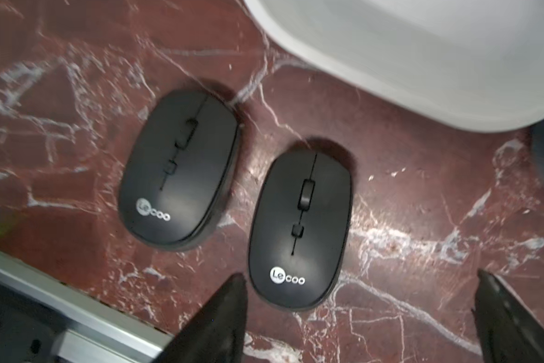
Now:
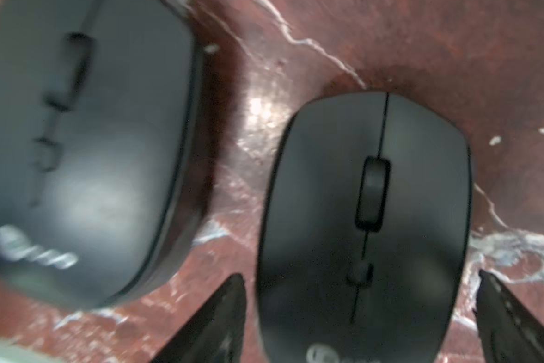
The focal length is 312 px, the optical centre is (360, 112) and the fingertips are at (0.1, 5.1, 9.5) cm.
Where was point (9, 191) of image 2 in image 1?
[151, 182]
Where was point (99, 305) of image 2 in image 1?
[172, 244]
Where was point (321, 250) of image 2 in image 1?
[281, 219]
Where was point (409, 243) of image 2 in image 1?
[321, 218]
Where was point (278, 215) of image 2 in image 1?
[263, 204]
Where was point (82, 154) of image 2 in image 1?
[184, 169]
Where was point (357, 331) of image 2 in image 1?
[294, 259]
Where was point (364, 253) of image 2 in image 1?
[300, 221]
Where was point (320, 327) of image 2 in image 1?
[277, 258]
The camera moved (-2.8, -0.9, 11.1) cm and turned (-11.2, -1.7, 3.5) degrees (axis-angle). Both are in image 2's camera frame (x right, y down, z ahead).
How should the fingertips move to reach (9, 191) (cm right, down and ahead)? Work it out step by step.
In image 1: (151, 182)
Lens distortion: small
Corrected for the turn = (151, 182) rotated by (11.2, 1.7, -3.5) degrees = (172, 131)
Shift in x = 172 - 9 = 163 px
Pixels from centre = 172 - 360 = -188 px
Depth = (focal length × move right - pixels from centre × move ahead) / shift = (312 × (-2.8) - (-188) × 11.1) / 163 = (-873.6 - (-2086.8)) / 163 = 1213.2 / 163 = 7.4 cm
Right of the camera = (x - centre x) × depth / focal length = (9 - 360) × 7.4 / 312 = -8.3 cm
Down from the camera = (y - centre y) × depth / focal length = (191 - 112) × 7.4 / 312 = 1.9 cm
From the fingertips = (right, down, depth) - fingertips = (-8.3, 1.9, 7.4) - (0.1, 5.1, 9.5) = (-8.4, -3.2, -2.1) cm
Is that point where the fingertips would close? no
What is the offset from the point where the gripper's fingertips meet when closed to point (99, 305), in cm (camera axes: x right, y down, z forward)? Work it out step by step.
In image 1: (172, 244)
Lens distortion: small
Corrected for the turn = (172, 244) rotated by (11.2, 1.7, -3.5) degrees = (201, 185)
Shift in y = 185 - 305 = -120 px
Pixels from centre = 185 - 112 = 73 px
Depth = (focal length × move down - pixels from centre × move ahead) / shift = (312 × (-0.9) - 73 × 11.1) / (-120) = (-280.8 - 810.3) / (-120) = -1091.1 / (-120) = 9.1 cm
Right of the camera ≈ -7.6 cm
Down from the camera ≈ 5.2 cm
From the fingertips = (right, down, depth) - fingertips = (-7.6, 5.2, 9.1) - (0.1, 5.1, 9.5) = (-7.7, 0.1, -0.4) cm
Is that point where the fingertips would close? no
